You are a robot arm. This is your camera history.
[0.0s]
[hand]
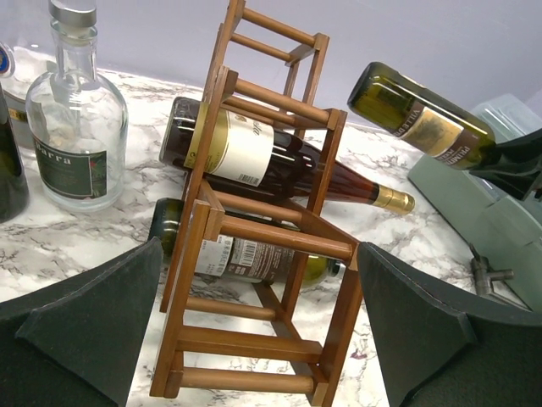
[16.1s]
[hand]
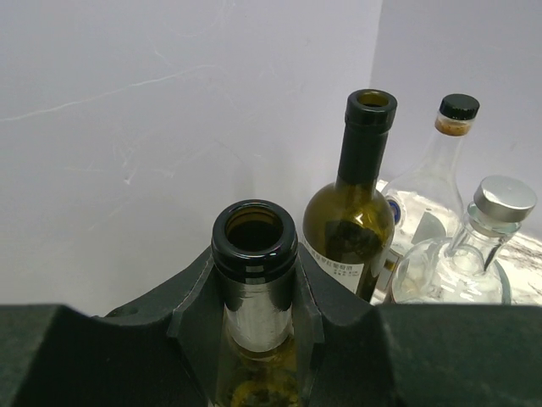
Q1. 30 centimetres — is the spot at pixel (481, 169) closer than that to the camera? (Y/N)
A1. N

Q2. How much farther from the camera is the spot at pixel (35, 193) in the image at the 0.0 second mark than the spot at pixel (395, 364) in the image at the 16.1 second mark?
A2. 37.1 centimetres

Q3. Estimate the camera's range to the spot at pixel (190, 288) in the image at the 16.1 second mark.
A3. 9.3 centimetres

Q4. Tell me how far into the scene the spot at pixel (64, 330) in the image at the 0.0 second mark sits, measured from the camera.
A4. 8.1 centimetres

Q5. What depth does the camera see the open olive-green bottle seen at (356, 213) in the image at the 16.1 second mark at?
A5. 24.5 centimetres

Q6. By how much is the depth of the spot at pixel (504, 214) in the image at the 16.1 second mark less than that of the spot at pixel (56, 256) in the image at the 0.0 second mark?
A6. 16.5 centimetres

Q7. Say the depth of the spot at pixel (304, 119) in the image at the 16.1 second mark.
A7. 38.0 centimetres

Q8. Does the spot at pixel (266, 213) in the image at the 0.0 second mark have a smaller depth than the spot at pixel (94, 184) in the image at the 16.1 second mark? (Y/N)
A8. N

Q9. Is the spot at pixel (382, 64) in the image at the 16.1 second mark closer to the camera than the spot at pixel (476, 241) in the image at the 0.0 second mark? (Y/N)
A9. Y

